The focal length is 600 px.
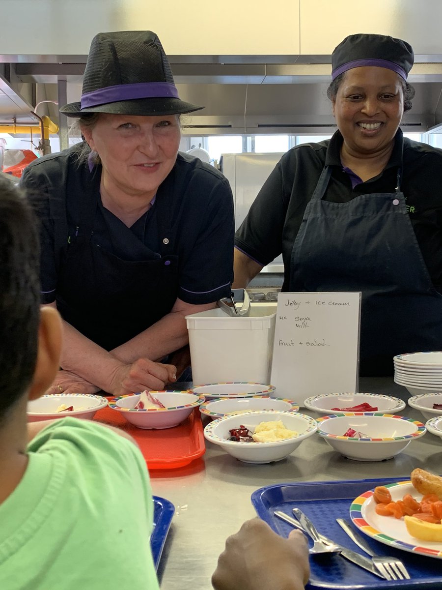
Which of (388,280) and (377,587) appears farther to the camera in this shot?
(388,280)

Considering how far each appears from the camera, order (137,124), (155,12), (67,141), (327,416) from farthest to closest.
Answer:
(67,141)
(155,12)
(137,124)
(327,416)

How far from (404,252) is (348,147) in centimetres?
43

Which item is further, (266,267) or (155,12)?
(266,267)

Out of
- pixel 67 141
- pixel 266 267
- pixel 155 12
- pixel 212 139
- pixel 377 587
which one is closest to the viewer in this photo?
pixel 377 587

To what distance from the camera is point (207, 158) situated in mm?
4609

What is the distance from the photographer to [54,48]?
2.71m

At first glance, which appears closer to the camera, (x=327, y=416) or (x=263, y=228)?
(x=327, y=416)

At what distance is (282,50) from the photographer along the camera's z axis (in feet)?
9.02

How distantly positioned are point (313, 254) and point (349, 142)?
41 cm

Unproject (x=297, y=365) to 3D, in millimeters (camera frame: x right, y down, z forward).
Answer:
(186, 171, 1469)

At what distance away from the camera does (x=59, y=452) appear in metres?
0.49

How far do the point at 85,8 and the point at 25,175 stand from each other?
1329 millimetres

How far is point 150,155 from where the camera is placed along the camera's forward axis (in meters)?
1.59

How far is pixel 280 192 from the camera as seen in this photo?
86.4 inches

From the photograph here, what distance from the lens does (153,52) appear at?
5.13 ft

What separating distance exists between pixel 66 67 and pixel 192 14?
2.17ft

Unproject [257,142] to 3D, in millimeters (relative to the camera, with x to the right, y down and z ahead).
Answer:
(315, -1314, 5191)

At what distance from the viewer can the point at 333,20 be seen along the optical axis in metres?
2.74

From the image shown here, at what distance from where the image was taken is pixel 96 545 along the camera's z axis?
0.45 m

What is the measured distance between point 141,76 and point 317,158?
84 centimetres

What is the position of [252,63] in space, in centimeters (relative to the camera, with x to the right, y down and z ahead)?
(15, -110, 288)

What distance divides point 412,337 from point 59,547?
1701mm
